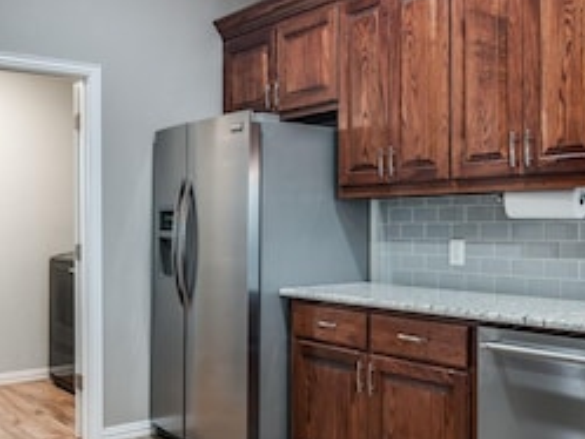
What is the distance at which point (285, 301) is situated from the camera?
351 centimetres

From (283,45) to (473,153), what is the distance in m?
1.38

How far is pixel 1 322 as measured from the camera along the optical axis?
209 inches

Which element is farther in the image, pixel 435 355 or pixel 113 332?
pixel 113 332

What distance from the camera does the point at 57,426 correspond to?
13.9 feet

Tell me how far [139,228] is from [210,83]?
101cm

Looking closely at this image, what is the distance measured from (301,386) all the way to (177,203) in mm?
1162

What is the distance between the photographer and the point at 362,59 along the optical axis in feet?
11.6

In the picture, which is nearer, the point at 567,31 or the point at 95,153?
the point at 567,31

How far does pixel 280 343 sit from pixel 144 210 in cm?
117

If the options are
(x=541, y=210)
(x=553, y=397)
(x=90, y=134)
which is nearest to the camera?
(x=553, y=397)

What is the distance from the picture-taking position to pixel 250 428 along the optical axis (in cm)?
340

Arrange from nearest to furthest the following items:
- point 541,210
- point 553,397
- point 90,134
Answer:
point 553,397, point 541,210, point 90,134

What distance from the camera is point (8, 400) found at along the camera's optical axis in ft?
15.8

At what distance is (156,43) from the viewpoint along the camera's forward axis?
13.6ft

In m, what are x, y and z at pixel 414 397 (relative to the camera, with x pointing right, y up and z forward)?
(0.47, -0.71, 2.92)

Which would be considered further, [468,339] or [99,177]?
[99,177]

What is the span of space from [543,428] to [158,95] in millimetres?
2704

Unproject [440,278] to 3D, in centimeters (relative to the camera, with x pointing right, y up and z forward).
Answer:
(70, -29, 362)

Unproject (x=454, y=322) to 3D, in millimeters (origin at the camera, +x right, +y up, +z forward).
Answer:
(591, -387, 2776)

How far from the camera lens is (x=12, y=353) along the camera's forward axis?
211 inches

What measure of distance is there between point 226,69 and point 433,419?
2.48 metres

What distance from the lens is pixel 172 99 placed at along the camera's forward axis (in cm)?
421
